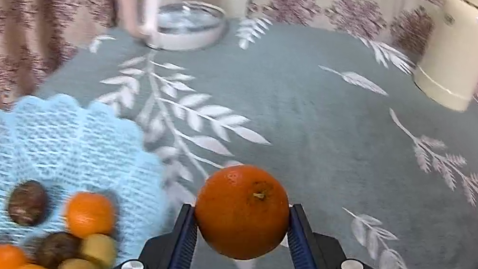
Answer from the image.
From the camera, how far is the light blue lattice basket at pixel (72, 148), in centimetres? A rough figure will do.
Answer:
24 cm
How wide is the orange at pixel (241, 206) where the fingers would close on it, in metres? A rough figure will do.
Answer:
0.04 m
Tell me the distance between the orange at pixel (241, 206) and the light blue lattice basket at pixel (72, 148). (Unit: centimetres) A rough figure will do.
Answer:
20 cm
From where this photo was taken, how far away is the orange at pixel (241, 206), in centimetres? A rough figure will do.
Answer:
10 cm
